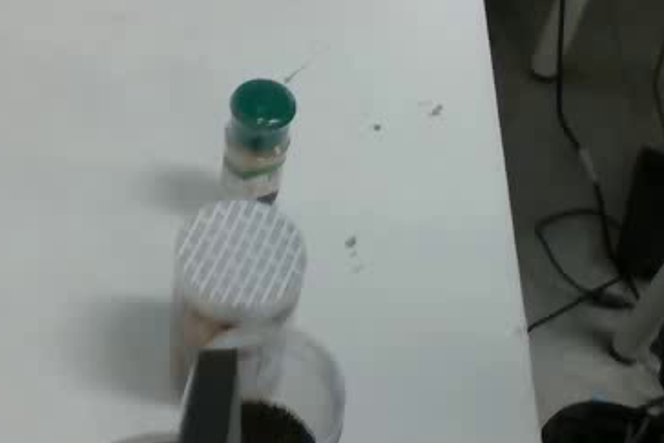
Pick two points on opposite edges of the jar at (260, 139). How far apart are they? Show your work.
Real span ≈ 3.6 cm
Endpoints: (226, 133), (289, 145)
Span in the image = sqrt((289 - 226)^2 + (145 - 133)^2) = 64 px
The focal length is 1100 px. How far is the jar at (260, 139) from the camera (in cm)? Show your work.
Distance from the camera = focal length * real span / span in the image = 1100 * 3.6 / 64 = 61.9 cm
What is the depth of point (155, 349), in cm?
62.9
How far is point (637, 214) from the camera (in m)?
1.40
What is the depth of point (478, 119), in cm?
75.9
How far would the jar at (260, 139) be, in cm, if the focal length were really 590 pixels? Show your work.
Distance from the camera = focal length * real span / span in the image = 590 * 3.6 / 64 = 33.2 cm
